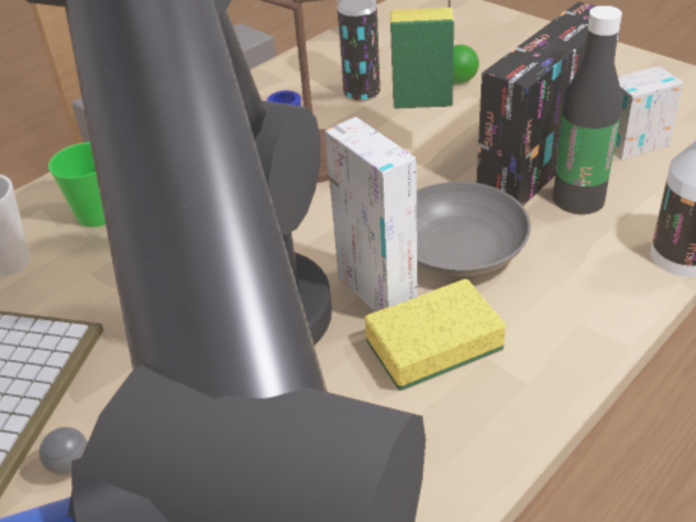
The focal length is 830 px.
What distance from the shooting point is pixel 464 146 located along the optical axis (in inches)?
41.58

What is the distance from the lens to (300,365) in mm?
366

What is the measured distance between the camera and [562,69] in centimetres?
89.0

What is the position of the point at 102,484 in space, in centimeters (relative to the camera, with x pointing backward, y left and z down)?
(-32.8, 9.5, 8.7)

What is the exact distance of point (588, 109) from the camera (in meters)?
0.849

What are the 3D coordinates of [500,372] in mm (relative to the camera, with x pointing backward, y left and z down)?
(-772, -142, 103)

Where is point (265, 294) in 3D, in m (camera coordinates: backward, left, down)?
(-0.373, 0.037, 0.015)

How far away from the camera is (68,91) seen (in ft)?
7.923

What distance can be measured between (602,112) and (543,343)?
251mm

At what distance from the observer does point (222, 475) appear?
320 mm

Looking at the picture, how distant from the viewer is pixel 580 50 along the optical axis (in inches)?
35.72

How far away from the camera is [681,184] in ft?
2.597

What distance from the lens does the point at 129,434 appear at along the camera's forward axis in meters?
0.335
